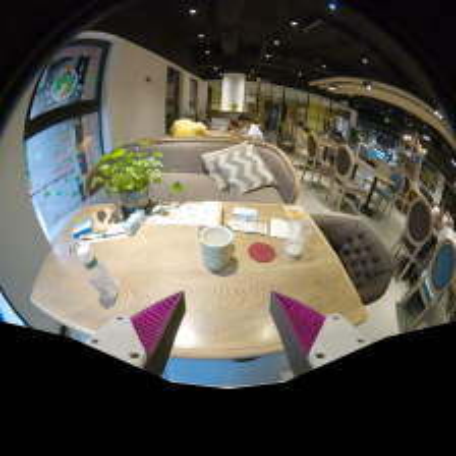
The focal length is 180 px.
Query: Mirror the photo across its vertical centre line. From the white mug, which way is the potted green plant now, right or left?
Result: right
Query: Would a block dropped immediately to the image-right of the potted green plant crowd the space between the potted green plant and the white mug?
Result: yes
